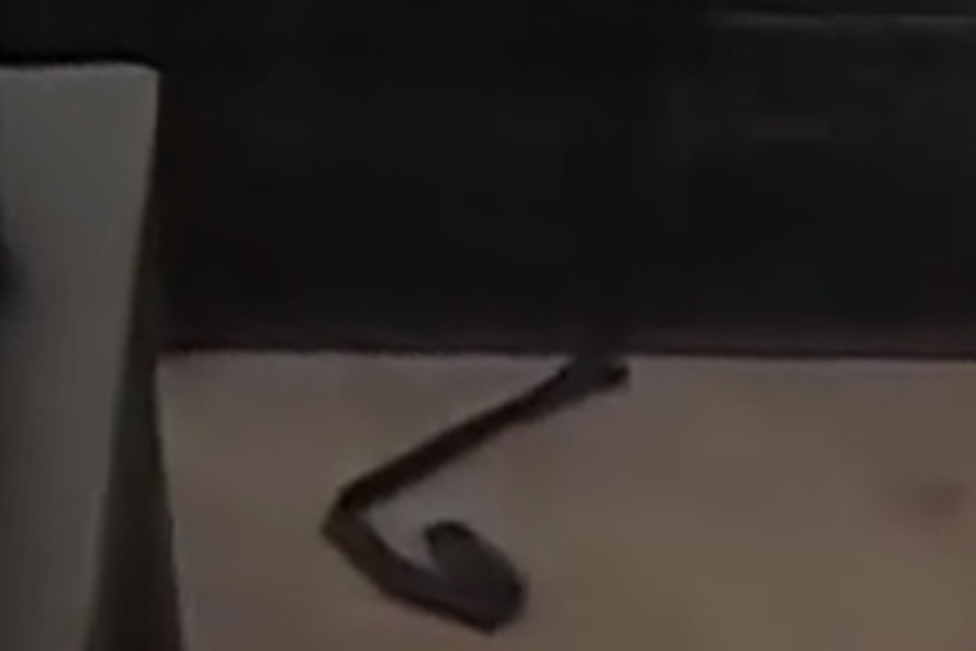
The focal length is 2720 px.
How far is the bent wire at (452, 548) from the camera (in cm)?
134.6
